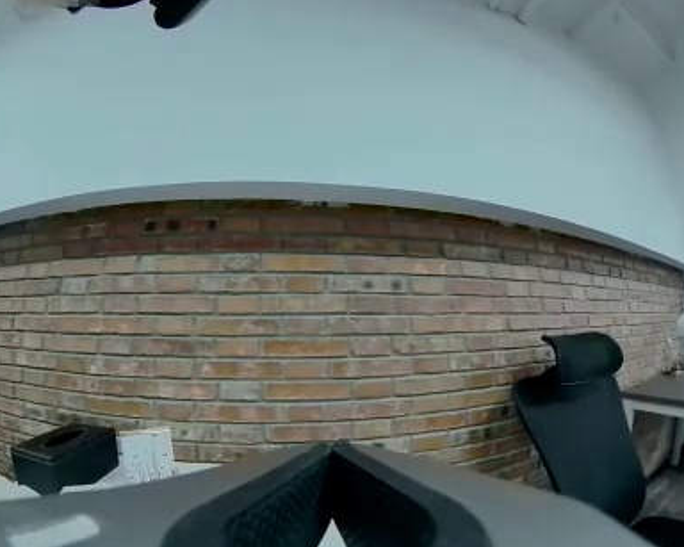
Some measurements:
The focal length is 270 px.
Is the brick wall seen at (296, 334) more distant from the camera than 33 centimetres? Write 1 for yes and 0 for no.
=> 1
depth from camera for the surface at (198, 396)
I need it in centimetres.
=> It's roughly 63.6 centimetres from the lens.
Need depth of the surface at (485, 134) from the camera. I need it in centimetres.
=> I'd estimate 84.8 centimetres.
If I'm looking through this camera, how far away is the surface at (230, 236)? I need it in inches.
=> 29.6 inches from the camera.
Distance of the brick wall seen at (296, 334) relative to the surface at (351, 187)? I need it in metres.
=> It's about 0.421 metres.
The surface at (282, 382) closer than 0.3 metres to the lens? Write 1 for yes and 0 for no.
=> 0
